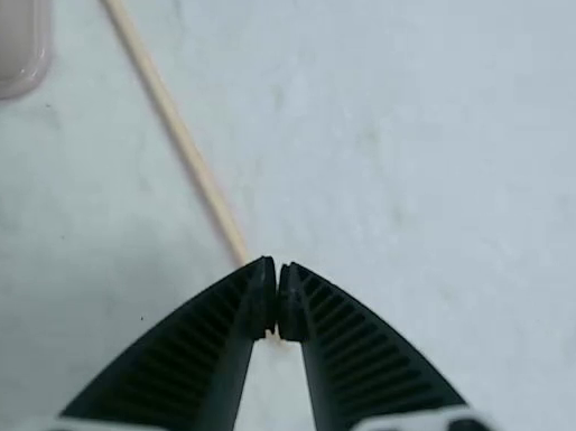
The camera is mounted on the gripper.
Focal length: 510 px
Tell me the distance between the camera and the point at (540, 34). (Unit: inches)
=> 8.5 in.
Give the depth of the point at (414, 174) relative to the camera. (Unit: inches)
=> 7.9 in.
Camera distance of the point at (298, 413)? (Unit: inches)
=> 7.1 in.
How far away from the viewer does the point at (58, 385) sit? (Unit: inches)
=> 7.1 in.
depth of the point at (250, 294)
(Unit: inches)
=> 4.7 in.
If you measured straight from the point at (414, 174) to the point at (540, 34) with a ruler, what would you get? (Unit: inches)
=> 3.4 in.
